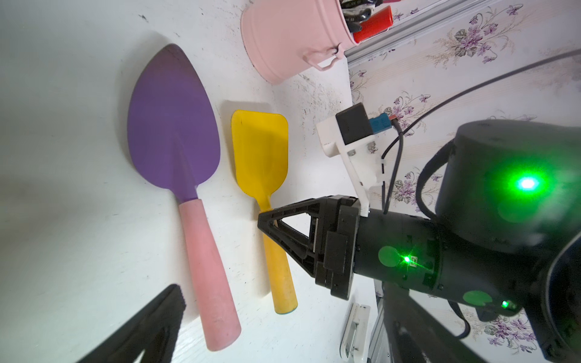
**Question:** If someone denied that the pink pen cup at [283, 41] is nearer the camera than the pink handle at [209, 275], would they be right or wrong?
**Answer:** right

**Question:** If someone said the pink handle at [209, 275] is farther from the camera than the pink pen cup at [283, 41], would they be wrong or right?
**Answer:** wrong

